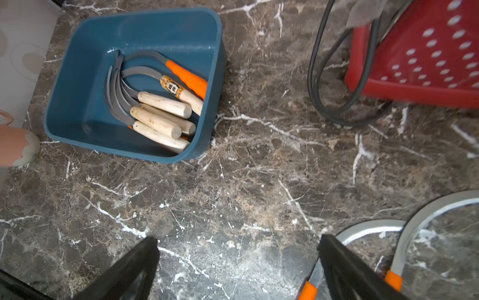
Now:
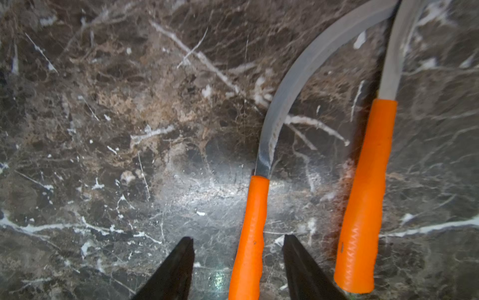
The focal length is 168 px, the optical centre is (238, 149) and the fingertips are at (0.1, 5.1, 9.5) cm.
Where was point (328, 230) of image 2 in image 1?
out of view
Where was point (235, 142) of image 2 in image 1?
[301, 255]
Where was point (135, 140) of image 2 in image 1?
[245, 226]
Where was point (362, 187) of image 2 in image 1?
out of view
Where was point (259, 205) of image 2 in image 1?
out of view
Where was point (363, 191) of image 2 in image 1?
out of view
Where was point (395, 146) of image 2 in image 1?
out of view
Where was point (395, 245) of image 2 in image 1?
out of view
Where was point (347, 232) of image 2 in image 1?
out of view
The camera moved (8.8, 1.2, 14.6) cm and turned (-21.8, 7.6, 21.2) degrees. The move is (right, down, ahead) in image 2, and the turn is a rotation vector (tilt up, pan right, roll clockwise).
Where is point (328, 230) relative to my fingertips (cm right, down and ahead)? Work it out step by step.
In image 1: out of view, so can't triangulate
Depth by eye ≈ 15.2 cm
Right of the camera ≈ 8.1 cm
Down from the camera ≈ 6.9 cm
From the fingertips = (right, down, depth) - fingertips = (8.1, 6.9, 15.2) - (0.1, 5.1, 9.5) = (8.0, 1.8, 5.7) cm
Is that point where the fingertips would close? no
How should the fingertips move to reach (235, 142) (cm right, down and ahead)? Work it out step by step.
In image 1: (301, 255)
Lens distortion: small
Corrected for the turn = (301, 255) rotated by (21.8, -7.6, -21.2) degrees = (289, 158)
Disparity in x = 289 - 235 = 54 px
Pixels from centre = 289 - 238 = 51 px
Depth = (focal length * move right - pixels from centre * move ahead) / disparity = (168 * 8.8 - 51 * 14.6) / 54 = (1478.4 - 744.6) / 54 = 733.8 / 54 = 13.6 cm
Right of the camera = (x - centre x) * depth / focal length = (235 - 238) * 13.6 / 168 = -0.2 cm
Down from the camera = (y - centre y) * depth / focal length = (142 - 149) * 13.6 / 168 = -0.6 cm
From the fingertips = (right, down, depth) - fingertips = (-0.2, -0.6, 13.6) - (0.1, 5.1, 9.5) = (-0.3, -5.7, 4.1) cm
Is that point where the fingertips would close? no
